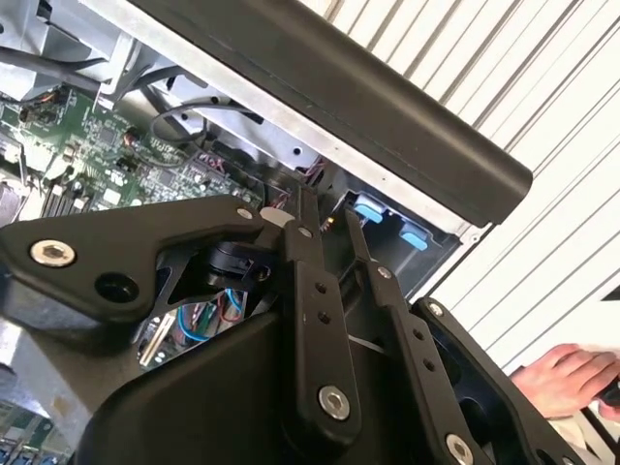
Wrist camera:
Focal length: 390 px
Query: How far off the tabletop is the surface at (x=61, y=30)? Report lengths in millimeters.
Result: roughly 109 mm
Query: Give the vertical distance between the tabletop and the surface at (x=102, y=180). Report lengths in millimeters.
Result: roughly 34 mm
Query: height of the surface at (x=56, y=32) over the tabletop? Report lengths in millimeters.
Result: roughly 106 mm
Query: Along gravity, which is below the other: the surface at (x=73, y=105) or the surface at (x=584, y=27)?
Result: the surface at (x=584, y=27)
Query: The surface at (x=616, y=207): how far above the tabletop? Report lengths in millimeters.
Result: roughly 0 mm
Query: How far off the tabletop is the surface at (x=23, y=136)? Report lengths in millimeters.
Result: roughly 36 mm
